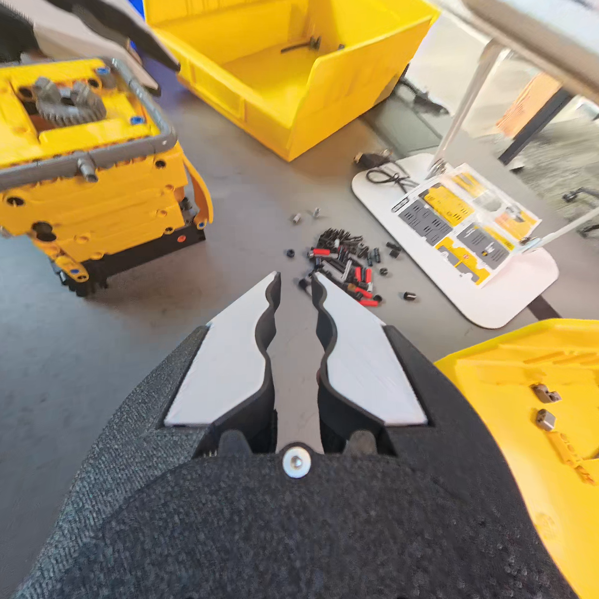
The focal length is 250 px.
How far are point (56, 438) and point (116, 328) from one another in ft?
0.234

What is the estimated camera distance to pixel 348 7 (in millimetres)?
373

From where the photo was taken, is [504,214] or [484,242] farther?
[504,214]

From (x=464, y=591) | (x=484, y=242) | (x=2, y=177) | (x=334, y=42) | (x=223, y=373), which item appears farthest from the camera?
(x=334, y=42)

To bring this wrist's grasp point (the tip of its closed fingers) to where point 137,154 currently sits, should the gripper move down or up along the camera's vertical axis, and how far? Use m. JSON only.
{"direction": "up", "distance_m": 0.060}

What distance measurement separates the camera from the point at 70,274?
6.63 inches

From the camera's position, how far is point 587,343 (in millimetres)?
140

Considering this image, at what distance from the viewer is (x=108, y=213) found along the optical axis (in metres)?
0.149

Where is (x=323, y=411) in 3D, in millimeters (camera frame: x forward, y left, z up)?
(79, -7, -35)

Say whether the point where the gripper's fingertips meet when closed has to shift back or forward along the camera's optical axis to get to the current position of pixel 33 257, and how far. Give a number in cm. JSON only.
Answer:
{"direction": "forward", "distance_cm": 4.5}

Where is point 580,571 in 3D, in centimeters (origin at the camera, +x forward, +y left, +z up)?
(16.0, -17.9, -17.3)

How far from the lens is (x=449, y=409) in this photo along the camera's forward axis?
0.217ft

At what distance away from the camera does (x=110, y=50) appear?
6.53 inches

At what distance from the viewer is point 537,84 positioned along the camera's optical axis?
5.516 feet

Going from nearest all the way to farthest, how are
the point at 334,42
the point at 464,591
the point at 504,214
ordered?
the point at 464,591 < the point at 504,214 < the point at 334,42

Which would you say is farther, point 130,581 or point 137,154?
point 137,154

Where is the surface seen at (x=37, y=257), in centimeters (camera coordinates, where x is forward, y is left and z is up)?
(19.8, 20.6, 3.3)

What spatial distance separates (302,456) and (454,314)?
0.792 ft

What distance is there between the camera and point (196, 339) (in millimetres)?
88

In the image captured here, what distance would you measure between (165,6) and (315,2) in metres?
0.257

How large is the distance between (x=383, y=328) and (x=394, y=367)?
0.062 feet

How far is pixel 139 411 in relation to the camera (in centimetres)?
6.5

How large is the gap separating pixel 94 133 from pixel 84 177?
2.7 centimetres

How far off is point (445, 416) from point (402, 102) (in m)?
0.519

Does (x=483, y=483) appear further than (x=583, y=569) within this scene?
No

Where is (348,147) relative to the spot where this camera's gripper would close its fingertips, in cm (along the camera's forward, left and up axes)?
(18.2, -6.6, 18.7)

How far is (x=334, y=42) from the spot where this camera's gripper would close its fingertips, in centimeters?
48.4
